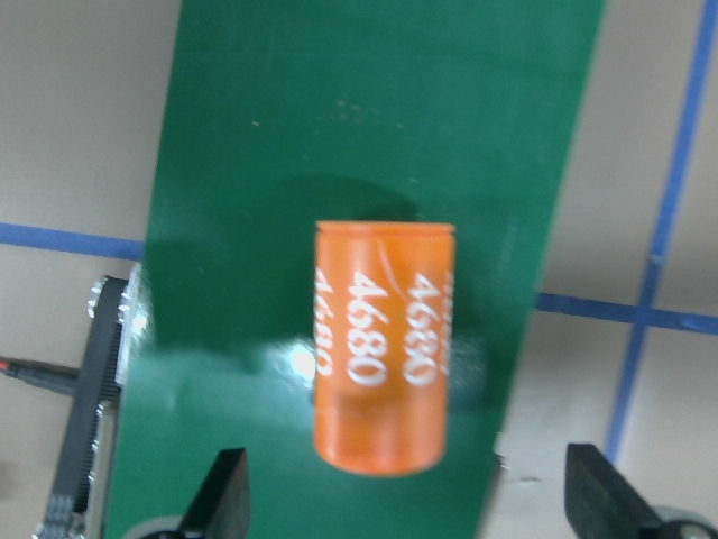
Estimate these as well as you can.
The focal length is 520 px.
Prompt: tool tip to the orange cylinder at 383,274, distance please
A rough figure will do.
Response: Around 2 in

